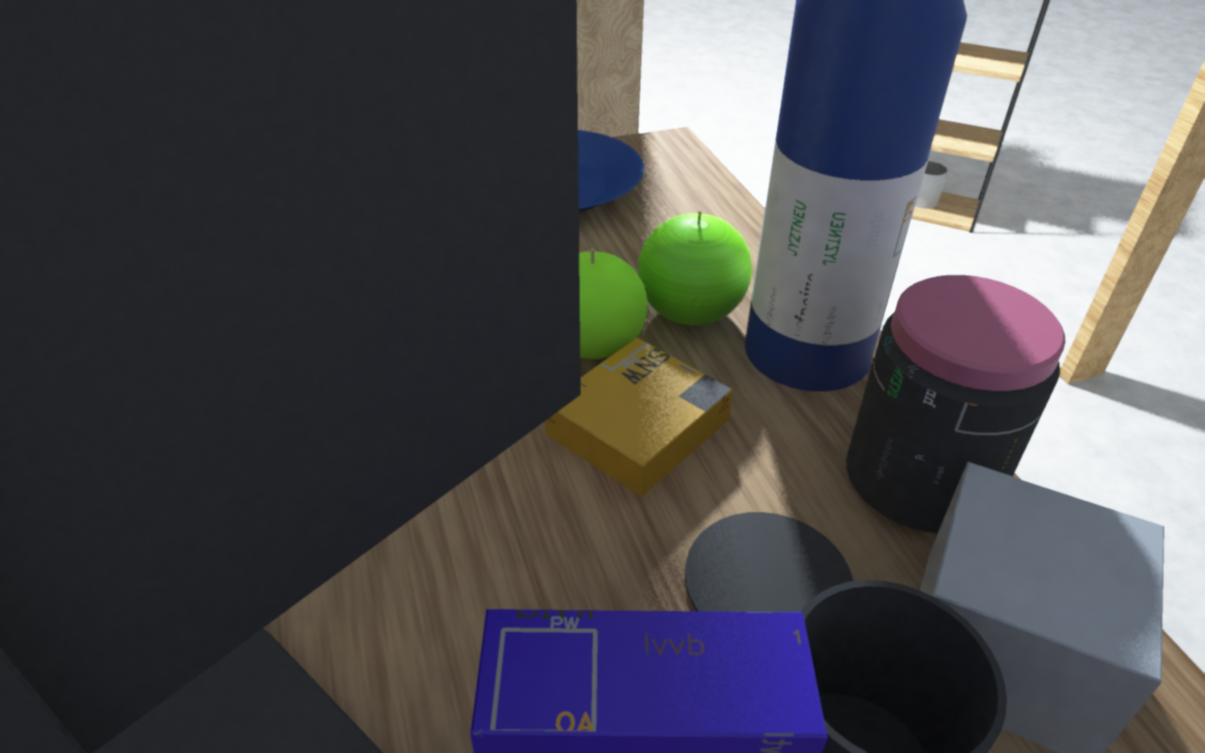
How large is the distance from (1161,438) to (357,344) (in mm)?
1946

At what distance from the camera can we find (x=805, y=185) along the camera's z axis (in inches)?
19.14

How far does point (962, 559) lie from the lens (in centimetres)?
38.0

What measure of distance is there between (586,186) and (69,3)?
0.603m

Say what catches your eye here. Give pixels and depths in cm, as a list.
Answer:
- box (1055, 603): 36.3 cm
- jar (951, 392): 41.7 cm

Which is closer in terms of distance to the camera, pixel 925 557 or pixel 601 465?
pixel 925 557

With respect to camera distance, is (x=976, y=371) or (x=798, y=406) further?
(x=798, y=406)

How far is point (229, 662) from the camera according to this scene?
408 millimetres

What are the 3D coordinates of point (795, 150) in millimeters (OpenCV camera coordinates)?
(108, -127, 482)

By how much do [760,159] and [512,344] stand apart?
2.507m

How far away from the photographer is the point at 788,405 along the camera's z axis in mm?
562

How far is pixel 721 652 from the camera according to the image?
244 millimetres

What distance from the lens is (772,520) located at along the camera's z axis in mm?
483

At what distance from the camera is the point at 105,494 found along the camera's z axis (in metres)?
0.245

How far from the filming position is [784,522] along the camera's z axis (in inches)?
18.99

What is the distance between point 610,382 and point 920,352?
0.190m

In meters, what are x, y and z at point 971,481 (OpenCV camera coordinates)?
(0.178, 0.051, 0.415)

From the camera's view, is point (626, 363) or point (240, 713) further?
point (626, 363)
